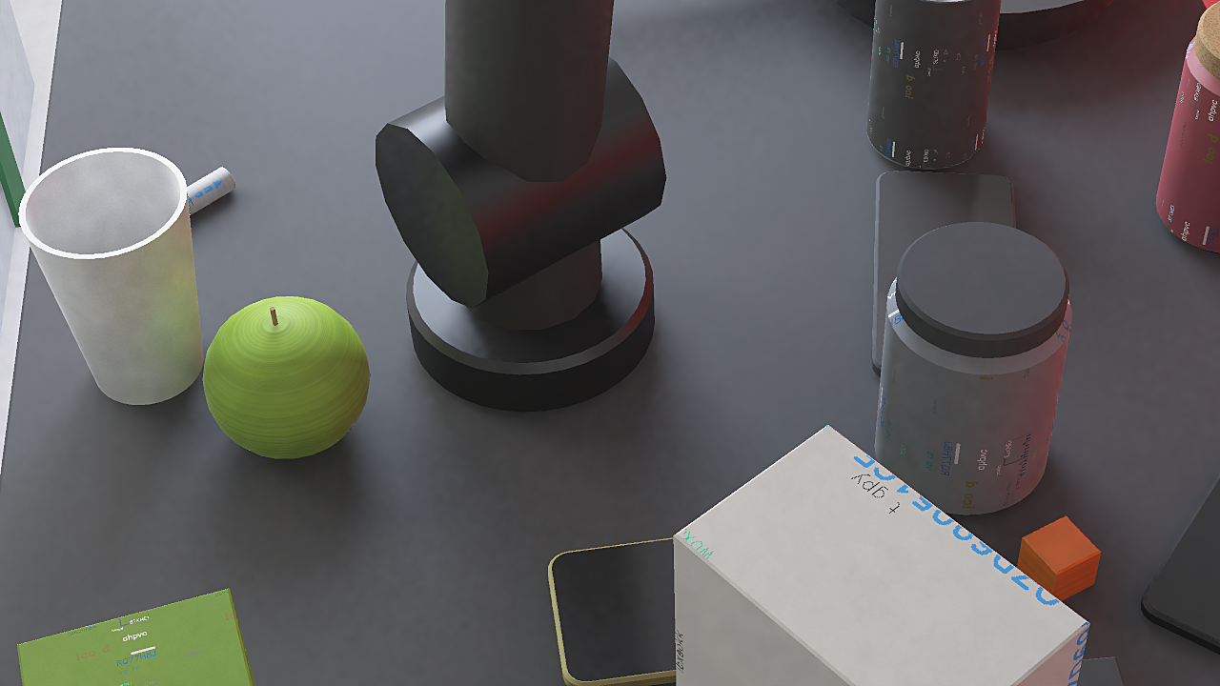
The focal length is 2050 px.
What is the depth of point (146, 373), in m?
1.023
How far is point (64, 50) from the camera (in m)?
1.251
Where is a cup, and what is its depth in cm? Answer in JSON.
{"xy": [127, 288], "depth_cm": 97.2}
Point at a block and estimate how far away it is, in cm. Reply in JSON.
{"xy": [1059, 558], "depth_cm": 92.1}
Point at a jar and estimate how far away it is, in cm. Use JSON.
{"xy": [972, 366], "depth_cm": 89.8}
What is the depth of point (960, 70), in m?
1.093
